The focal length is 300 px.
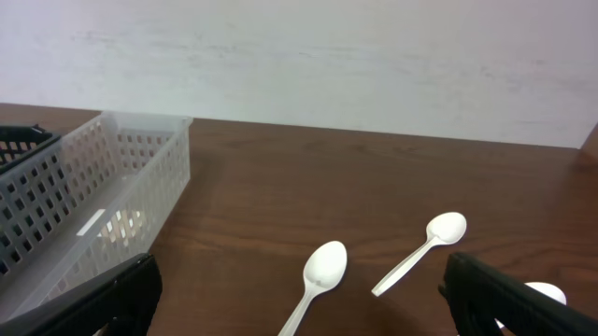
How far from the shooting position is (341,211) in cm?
38.5

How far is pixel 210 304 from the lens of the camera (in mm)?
261

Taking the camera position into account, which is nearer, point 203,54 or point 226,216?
point 226,216

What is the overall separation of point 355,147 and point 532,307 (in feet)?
1.613

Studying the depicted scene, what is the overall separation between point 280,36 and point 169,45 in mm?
202

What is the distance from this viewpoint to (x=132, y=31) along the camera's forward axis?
0.531 metres

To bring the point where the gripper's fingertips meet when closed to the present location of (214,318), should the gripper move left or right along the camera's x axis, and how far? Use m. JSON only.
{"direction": "left", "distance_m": 0.068}

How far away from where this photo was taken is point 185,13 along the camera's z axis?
510 mm

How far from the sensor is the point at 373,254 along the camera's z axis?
0.324 metres

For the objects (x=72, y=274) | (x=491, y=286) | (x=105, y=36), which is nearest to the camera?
(x=491, y=286)

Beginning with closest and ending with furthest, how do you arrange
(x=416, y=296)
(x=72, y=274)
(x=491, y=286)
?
1. (x=491, y=286)
2. (x=72, y=274)
3. (x=416, y=296)

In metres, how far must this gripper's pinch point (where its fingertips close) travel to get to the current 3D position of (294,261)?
0.224

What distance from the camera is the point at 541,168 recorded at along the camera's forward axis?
0.520 metres

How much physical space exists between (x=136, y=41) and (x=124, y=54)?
0.038 m

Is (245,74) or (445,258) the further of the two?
(245,74)

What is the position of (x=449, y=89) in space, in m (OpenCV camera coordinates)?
(0.280, -0.141, 0.549)

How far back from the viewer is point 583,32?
48.6 centimetres

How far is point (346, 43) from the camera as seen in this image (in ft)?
1.698

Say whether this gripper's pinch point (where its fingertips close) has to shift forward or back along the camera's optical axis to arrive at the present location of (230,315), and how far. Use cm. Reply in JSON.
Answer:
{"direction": "forward", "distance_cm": 16.0}

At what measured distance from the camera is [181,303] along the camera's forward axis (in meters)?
0.260

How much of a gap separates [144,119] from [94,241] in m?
0.216

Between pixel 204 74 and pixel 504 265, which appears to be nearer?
pixel 504 265

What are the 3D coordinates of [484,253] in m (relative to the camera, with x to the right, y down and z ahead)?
(0.211, 0.097, 0.336)

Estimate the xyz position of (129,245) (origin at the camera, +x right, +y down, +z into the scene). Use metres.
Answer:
(-0.148, 0.070, 0.267)

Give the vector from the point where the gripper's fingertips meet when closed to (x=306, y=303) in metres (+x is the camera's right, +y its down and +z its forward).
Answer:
(0.009, 0.087, 0.173)

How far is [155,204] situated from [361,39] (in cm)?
41.4

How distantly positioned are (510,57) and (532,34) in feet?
0.138
